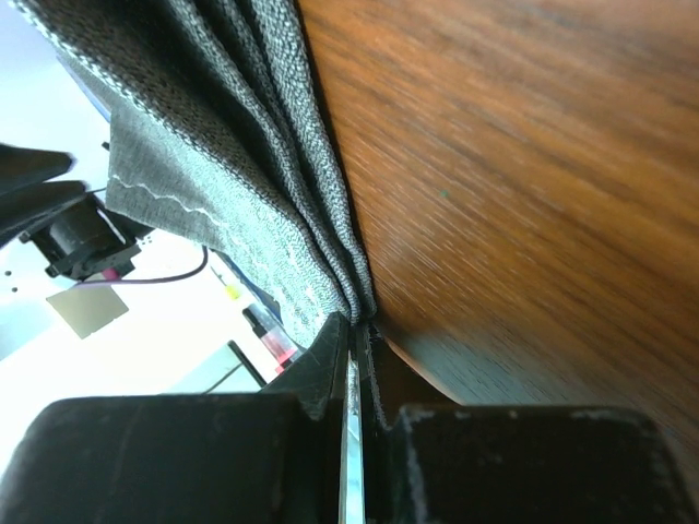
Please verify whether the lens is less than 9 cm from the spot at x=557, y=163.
Yes.
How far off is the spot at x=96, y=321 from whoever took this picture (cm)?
119.0 cm.
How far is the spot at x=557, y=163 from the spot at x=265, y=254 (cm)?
13.3 cm.
